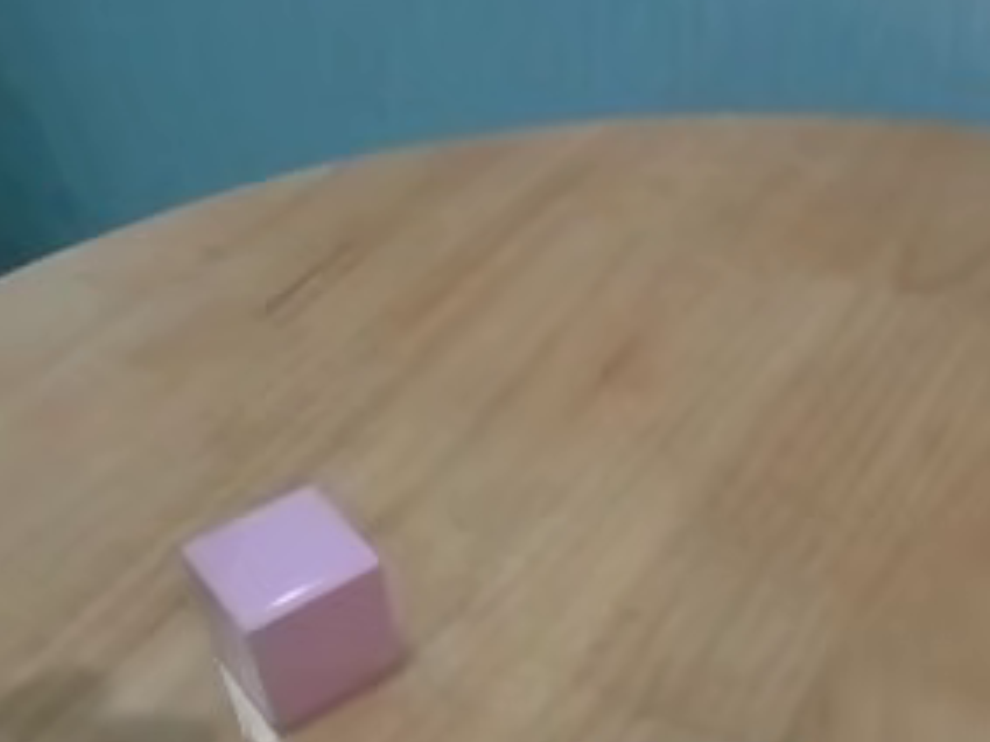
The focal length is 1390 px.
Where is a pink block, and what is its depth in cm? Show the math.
Location: (288, 575)
Edge pixels: (255, 513), (341, 697)
Span in the image = sqrt((341 - 255)^2 + (697 - 513)^2) = 203 px
Real span ≈ 4.1 cm
Distance from the camera = focal length * real span / span in the image = 1390 * 4.1 / 203 = 28.1 cm
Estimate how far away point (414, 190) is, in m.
0.446
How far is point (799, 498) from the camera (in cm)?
32.8
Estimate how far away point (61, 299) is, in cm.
40.3
